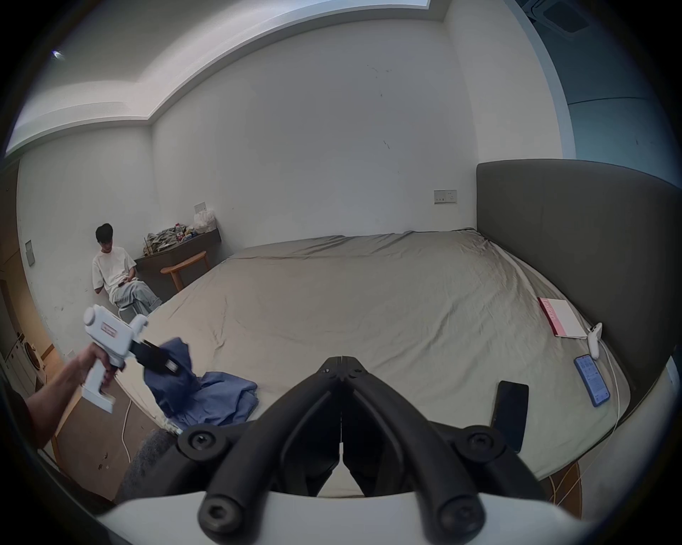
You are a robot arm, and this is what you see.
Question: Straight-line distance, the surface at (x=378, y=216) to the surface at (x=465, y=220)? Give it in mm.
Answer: 669 mm

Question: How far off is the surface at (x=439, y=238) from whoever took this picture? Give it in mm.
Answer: 1195 mm

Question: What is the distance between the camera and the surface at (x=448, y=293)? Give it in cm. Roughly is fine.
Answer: 65 cm

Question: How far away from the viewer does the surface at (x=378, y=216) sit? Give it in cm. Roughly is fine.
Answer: 142 cm

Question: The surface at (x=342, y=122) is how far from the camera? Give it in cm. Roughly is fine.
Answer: 117 cm

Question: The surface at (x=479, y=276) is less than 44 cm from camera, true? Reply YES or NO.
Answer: NO

